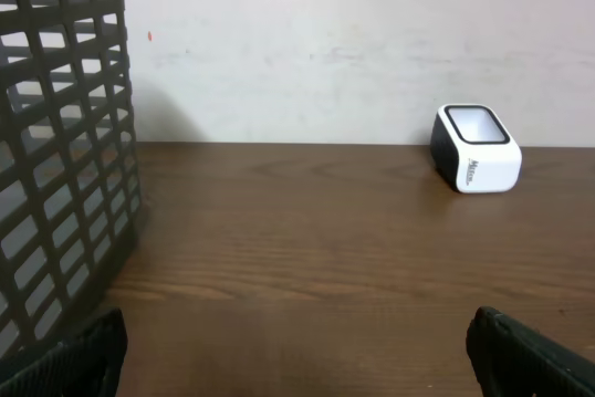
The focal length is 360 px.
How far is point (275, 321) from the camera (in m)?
0.30
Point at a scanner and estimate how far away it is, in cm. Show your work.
Position in the image: (475, 146)
Opposite edges: (429, 148), (520, 148)
Span in the image = 520 - 429 = 91 px
True span ≈ 12.2 cm
Depth = focal length × true span / span in the image = 360 × 12.2 / 91 = 48.3 cm
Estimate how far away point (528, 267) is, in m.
0.36
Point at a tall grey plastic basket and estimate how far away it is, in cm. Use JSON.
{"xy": [39, 166], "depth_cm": 22.6}
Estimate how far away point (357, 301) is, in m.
0.32
